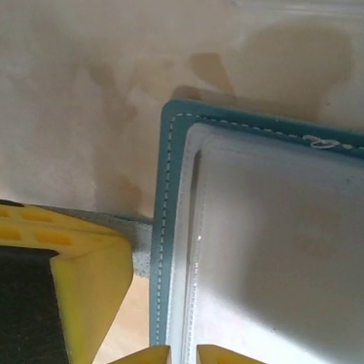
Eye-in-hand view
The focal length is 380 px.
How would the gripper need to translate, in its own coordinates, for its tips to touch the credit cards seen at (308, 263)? right: 3.0 centimeters, up: 2.2 centimeters, forward: 1.0 centimeters
